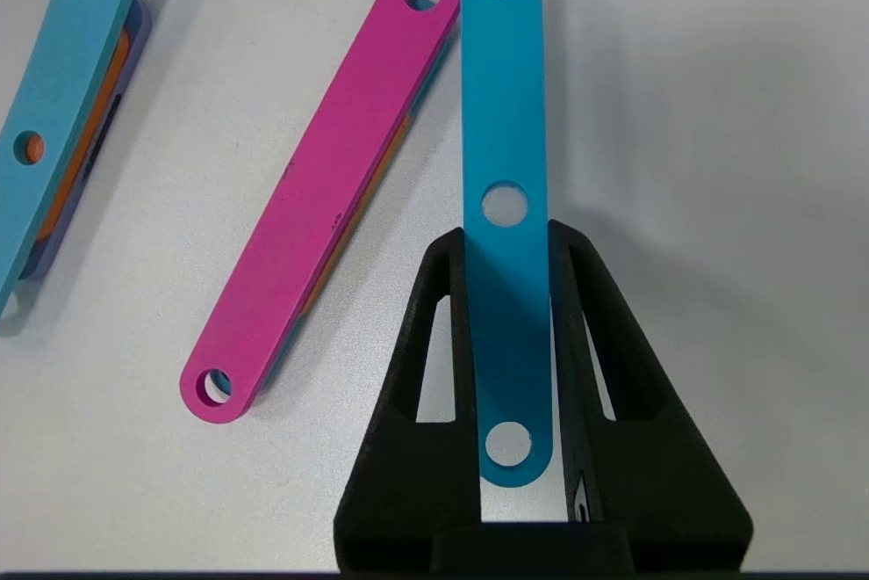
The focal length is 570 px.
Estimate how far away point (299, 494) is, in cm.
15.1
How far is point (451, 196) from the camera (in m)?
0.15
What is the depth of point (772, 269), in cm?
13.7
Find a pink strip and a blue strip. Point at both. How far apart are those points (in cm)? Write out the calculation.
Pink strip: at (397, 47), depth ~ 14.0 cm
Blue strip: at (502, 20), depth ~ 12.4 cm
Offset in the image plane ~ 2.5 cm
Depth offset = 14.0 - 12.4 = 1.6 cm
Straight-line distance = sqrt(offset in the image plane**2 + depth offset**2) = sqrt(2.5**2 + 1.6**2) = 3.0 cm
